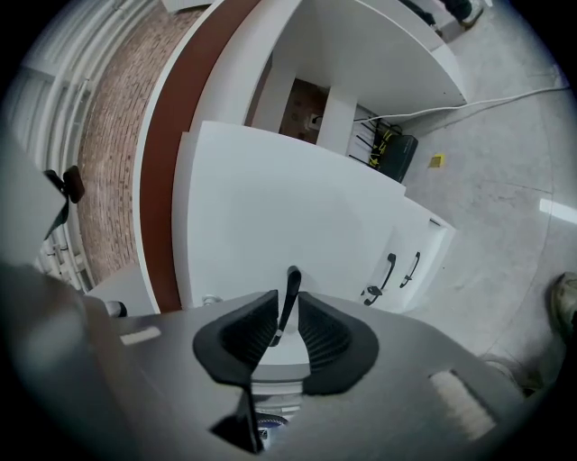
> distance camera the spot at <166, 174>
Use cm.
13.5 cm
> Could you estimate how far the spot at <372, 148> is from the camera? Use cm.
68.6 cm
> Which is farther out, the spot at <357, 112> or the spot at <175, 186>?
The spot at <357, 112>
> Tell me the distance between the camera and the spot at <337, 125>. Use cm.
55.5 cm
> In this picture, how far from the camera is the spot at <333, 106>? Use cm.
52.0 cm
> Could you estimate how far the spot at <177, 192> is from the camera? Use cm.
16.0 cm
